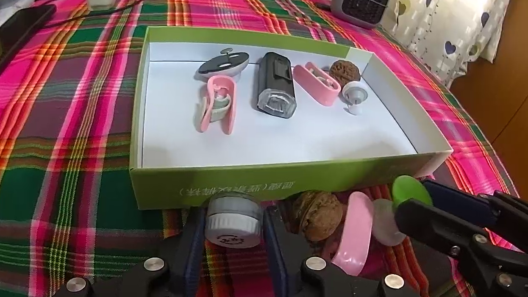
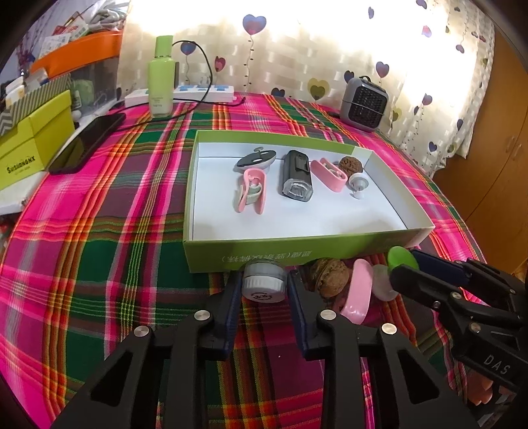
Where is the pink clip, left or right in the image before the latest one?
right
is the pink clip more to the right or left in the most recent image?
right
